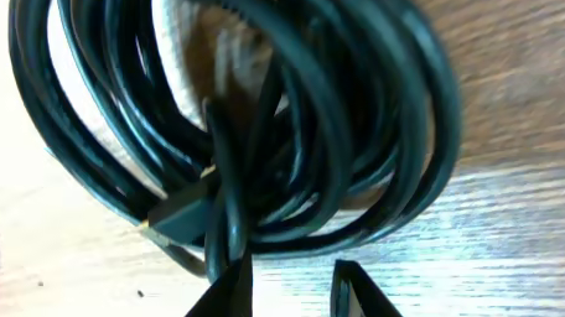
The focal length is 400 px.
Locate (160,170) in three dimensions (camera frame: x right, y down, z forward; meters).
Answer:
(-0.039, 0.004, 0.130)

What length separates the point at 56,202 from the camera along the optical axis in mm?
237

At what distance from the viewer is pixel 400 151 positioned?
9.3 cm

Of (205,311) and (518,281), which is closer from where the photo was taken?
(205,311)

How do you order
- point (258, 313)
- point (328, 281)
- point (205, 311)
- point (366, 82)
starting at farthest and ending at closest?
point (258, 313), point (328, 281), point (366, 82), point (205, 311)

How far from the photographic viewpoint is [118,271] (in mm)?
230

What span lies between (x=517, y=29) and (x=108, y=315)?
27.1 centimetres

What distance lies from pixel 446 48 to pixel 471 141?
2.4 centimetres

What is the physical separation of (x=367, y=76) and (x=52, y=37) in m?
0.15

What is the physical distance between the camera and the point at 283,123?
11.4 cm

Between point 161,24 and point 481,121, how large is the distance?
105mm

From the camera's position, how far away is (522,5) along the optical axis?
3.13 inches

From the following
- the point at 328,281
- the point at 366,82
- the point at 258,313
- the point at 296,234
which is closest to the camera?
the point at 366,82

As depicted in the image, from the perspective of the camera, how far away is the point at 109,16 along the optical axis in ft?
0.37

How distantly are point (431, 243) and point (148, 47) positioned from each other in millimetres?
103

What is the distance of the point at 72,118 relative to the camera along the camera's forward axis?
126 mm

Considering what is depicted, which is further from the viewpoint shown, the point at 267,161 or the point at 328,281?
the point at 328,281

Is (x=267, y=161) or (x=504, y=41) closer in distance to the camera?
(x=504, y=41)

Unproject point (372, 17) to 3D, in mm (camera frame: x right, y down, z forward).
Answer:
(18, -28, 77)

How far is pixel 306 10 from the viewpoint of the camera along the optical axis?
0.277 ft

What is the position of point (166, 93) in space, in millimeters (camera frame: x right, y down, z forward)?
(-37, -21, 128)

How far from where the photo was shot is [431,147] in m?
0.10
